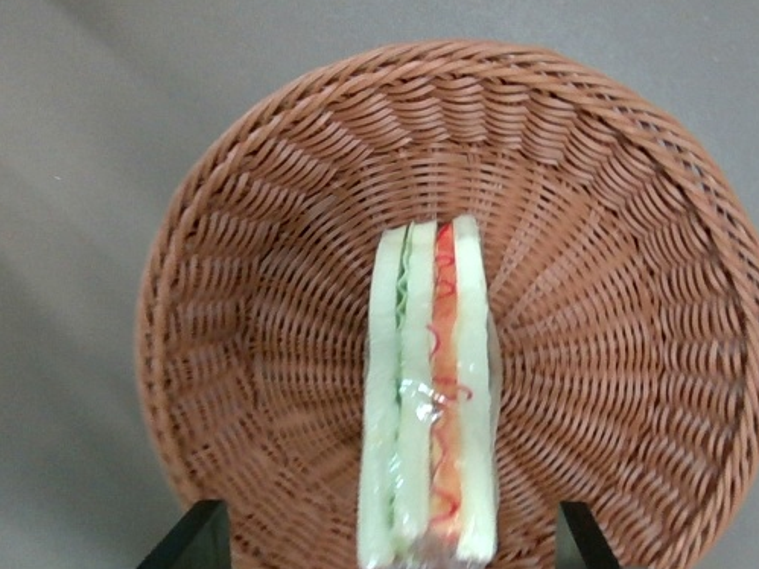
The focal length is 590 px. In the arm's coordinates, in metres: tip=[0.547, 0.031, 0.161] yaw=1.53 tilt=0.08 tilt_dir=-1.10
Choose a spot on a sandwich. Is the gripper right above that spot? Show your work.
Sandwich: at (429, 406)
Spot straight below the gripper: (418, 429)
Gap right in the image ≈ 0.004 m
Gap up in the image ≈ 0.007 m
Image right, in the arm's axes = (cos(yaw), sin(yaw)) = (cos(1.53), sin(1.53)) = (0.041, 0.999)
Image up, in the arm's axes = (-sin(yaw), cos(yaw)) = (-0.999, 0.041)
Move = gap right * image right + gap up * image up = 0.004 * (0.041, 0.999) + 0.007 * (-0.999, 0.041) = (-0.007, 0.004) m
Target = tip + move = (0.547, 0.031) + (-0.007, 0.004) = (0.540, 0.035) m
Length of the move = sqrt((-0.007)^2 + 0.004^2) = 0.008 m
Lined up (within 0.02 m)? 0.008 < 0.02, so yes
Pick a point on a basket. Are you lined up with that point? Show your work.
Basket: at (254, 256)
Spot straight below the gripper: (418, 429)
Gap right in the image ≈ -0.092 m
Gap up in the image ≈ 0.058 m
Image right, in the arm's axes = (cos(yaw), sin(yaw)) = (cos(1.53), sin(1.53)) = (0.041, 0.999)
Image up, in the arm's axes = (-sin(yaw), cos(yaw)) = (-0.999, 0.041)
Move = gap right * image right + gap up * image up = -0.092 * (0.041, 0.999) + 0.058 * (-0.999, 0.041) = (-0.062, -0.090) m
Target = tip + move = (0.547, 0.031) + (-0.062, -0.090) = (0.485, -0.059) m
Length of the move = sqrt((-0.062)^2 + (-0.090)^2) = 0.109 m
Lined up (within 0.02 m)? 0.109 >= 0.02, so no
